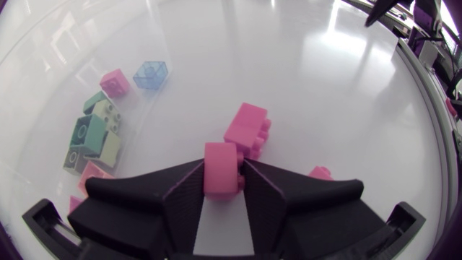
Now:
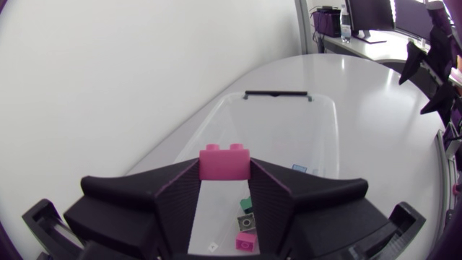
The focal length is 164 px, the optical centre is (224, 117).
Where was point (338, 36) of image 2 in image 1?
out of view
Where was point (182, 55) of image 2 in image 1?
out of view
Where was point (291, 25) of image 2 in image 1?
out of view
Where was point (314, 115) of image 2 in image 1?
out of view
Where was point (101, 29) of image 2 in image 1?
out of view
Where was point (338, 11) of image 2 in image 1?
out of view
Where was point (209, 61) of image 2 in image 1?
out of view
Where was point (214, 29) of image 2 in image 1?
out of view
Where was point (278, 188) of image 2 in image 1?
on the gripper
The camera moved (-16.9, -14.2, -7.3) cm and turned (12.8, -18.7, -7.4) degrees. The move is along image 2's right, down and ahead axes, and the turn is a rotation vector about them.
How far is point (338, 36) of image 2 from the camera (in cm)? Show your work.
Same point in image 1: out of view, so can't triangulate
Depth ≈ 94.2 cm
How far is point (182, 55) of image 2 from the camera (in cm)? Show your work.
Same point in image 1: out of view, so can't triangulate
Depth ≈ 53.8 cm
